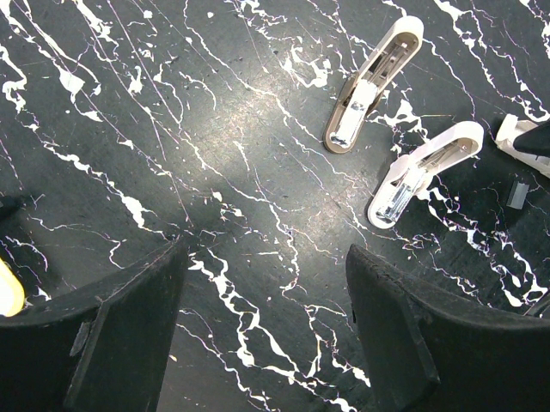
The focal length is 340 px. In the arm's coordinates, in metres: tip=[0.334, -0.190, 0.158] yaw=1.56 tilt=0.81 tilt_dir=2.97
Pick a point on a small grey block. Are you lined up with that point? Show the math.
Small grey block: pixel (516, 199)
Going straight down, the gripper lands at: (239, 218)
Offset right in the picture ≈ 0.270 m
Offset up in the picture ≈ 0.016 m
Picture right, in the arm's axes = (cos(yaw), sin(yaw)) = (cos(1.56), sin(1.56)) = (0.011, 1.000)
Picture up, in the arm's axes = (-sin(yaw), cos(yaw)) = (-1.000, 0.011)
Move = offset right × picture right + offset up × picture up = 0.270 × (0.011, 1.000) + 0.016 × (-1.000, 0.011) = (-0.013, 0.270) m
Target = tip + move = (0.334, -0.190) + (-0.013, 0.270) = (0.321, 0.080) m
Length of the move = √((-0.013)² + 0.270²) = 0.270 m
Lined up (within 0.02 m)? 0.270 ≥ 0.02, so no
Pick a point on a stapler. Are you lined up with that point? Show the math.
Stapler: pixel (362, 92)
Going straight down, the gripper lands at: (239, 218)
Offset right in the picture ≈ 0.098 m
Offset up in the picture ≈ 0.104 m
Picture right, in the arm's axes = (cos(yaw), sin(yaw)) = (cos(1.56), sin(1.56)) = (0.011, 1.000)
Picture up, in the arm's axes = (-sin(yaw), cos(yaw)) = (-1.000, 0.011)
Move = offset right × picture right + offset up × picture up = 0.098 × (0.011, 1.000) + 0.104 × (-1.000, 0.011) = (-0.103, 0.099) m
Target = tip + move = (0.334, -0.190) + (-0.103, 0.099) = (0.231, -0.091) m
Length of the move = √((-0.103)² + 0.099²) = 0.143 m
Lined up (within 0.02 m)? 0.143 ≥ 0.02, so no
